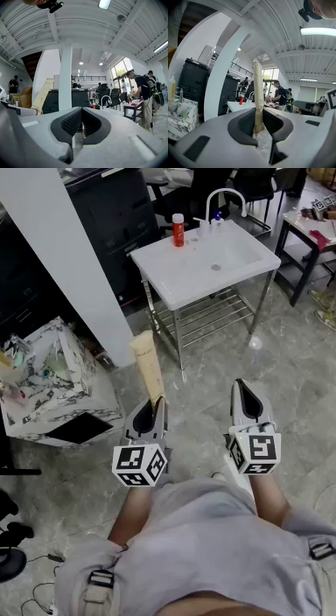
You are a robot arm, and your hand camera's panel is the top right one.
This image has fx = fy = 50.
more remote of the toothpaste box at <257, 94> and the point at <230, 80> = point at <230, 80>
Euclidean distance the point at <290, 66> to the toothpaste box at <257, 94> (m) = 3.10
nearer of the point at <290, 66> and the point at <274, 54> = point at <274, 54>
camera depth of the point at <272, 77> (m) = 5.67
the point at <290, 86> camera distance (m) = 3.89
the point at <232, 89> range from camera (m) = 1.13
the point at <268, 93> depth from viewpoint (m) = 5.38
